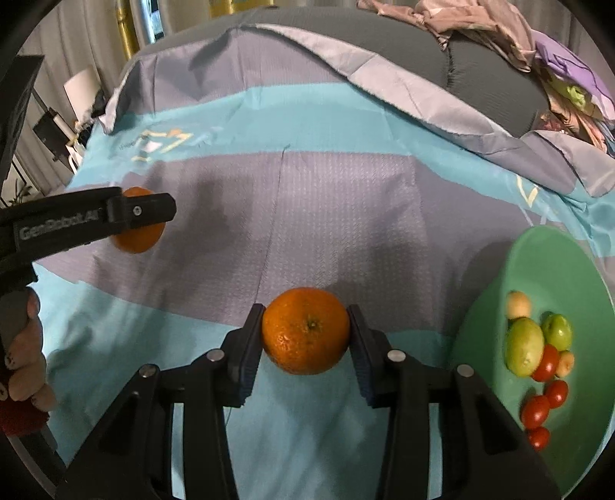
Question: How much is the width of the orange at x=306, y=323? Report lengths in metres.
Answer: 0.037 m

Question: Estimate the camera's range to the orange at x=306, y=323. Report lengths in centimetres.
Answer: 9.2 cm

